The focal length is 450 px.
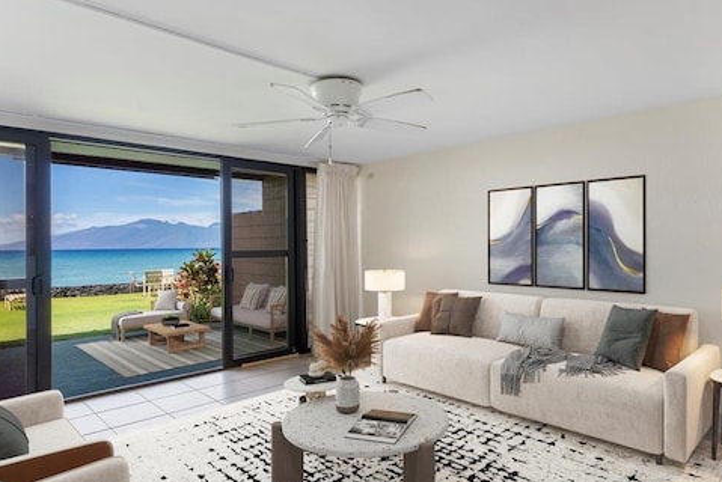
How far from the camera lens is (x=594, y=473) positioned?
9.12 feet

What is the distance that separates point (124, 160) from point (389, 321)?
4.58m

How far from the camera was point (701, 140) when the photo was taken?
3614mm

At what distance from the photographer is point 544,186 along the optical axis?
453cm

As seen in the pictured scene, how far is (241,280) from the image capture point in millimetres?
5435

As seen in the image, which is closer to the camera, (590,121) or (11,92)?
(11,92)

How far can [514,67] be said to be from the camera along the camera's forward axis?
2945 mm

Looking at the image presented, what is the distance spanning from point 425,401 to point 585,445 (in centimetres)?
123

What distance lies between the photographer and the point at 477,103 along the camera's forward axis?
3683mm

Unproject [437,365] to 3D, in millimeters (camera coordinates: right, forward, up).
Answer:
(700, 4108, -1138)

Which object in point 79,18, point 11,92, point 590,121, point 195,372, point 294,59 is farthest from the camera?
point 195,372

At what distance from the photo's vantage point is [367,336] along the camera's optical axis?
276 cm

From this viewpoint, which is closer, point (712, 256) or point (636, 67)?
point (636, 67)

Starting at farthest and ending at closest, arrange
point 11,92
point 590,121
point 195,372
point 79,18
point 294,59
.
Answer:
point 195,372
point 590,121
point 11,92
point 294,59
point 79,18

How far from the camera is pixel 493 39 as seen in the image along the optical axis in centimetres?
255

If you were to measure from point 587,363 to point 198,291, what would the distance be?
647 cm

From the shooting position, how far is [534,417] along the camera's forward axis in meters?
3.48

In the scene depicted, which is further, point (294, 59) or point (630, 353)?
point (630, 353)

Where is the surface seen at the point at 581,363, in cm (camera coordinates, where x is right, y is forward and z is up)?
(167, 343, -94)

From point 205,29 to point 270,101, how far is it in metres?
1.17

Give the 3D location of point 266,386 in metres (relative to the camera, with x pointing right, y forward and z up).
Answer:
(-0.97, 4.59, -1.49)

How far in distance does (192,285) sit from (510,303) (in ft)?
18.7

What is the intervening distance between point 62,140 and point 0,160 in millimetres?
506
